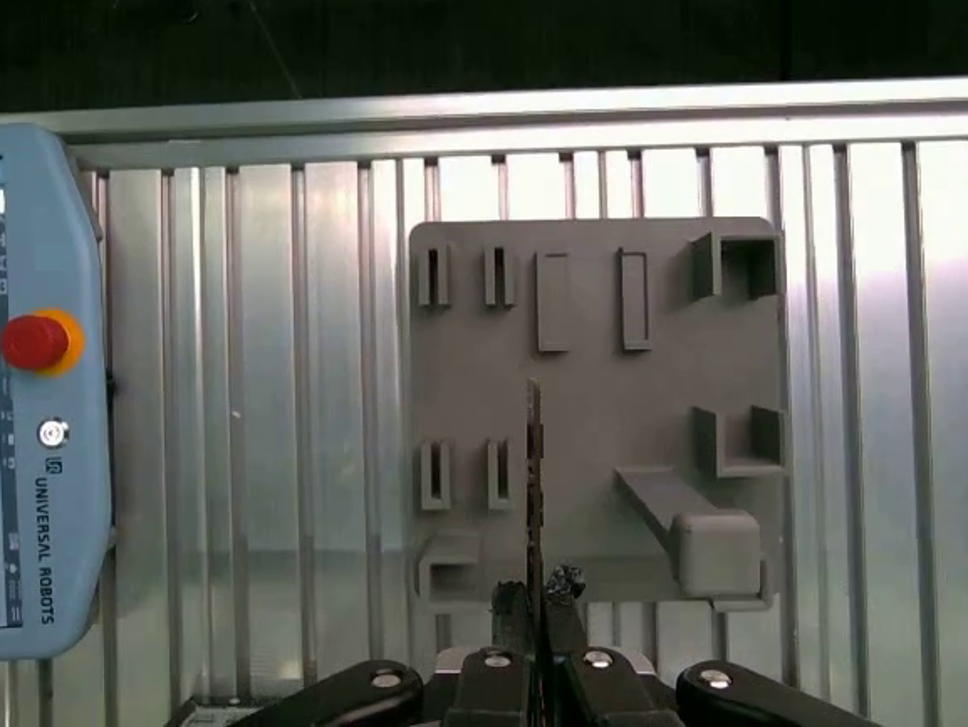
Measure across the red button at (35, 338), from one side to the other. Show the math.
Actual size ≈ 2.8 cm
Edge pixels: (35, 316), (35, 370)
Size in pixels = 370 − 316 = 54 px
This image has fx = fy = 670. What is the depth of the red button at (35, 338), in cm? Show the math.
Distance from the camera = focal length × actual size ÷ size in pixels = 670 × 2.8 ÷ 54 = 34.7 cm
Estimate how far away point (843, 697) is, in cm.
37.6
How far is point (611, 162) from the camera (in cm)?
38.6
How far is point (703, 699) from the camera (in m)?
0.105
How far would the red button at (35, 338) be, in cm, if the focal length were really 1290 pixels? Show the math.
Distance from the camera = focal length × actual size ÷ size in pixels = 1290 × 2.8 ÷ 54 = 66.9 cm
